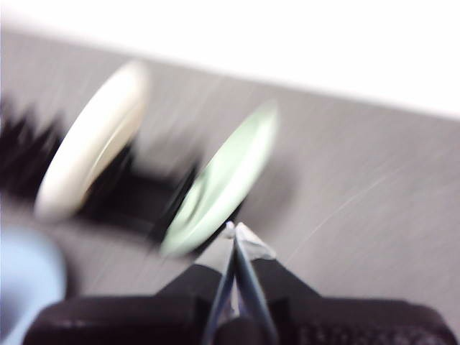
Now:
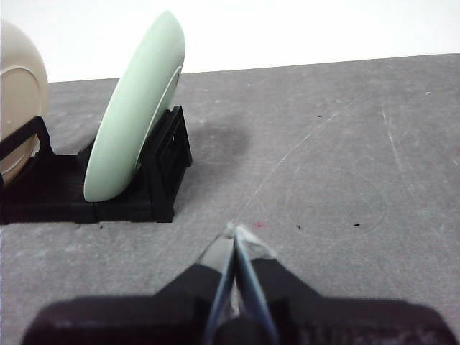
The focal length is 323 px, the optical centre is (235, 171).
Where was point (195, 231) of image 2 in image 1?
hidden
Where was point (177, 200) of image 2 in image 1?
hidden
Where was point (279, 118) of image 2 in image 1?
[329, 169]
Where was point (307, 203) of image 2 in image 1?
[333, 279]
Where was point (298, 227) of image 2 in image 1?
hidden
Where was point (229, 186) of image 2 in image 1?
[274, 240]
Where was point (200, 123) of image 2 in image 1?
hidden
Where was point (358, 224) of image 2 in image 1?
hidden
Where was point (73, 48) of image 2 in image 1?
[153, 28]
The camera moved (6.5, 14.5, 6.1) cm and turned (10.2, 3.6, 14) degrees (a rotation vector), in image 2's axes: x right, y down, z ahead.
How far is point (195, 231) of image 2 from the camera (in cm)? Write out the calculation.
Same point in image 1: hidden, so can't triangulate
Depth ~ 31.4 cm
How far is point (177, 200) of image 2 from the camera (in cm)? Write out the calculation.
Same point in image 1: hidden, so can't triangulate
Depth ~ 35.9 cm
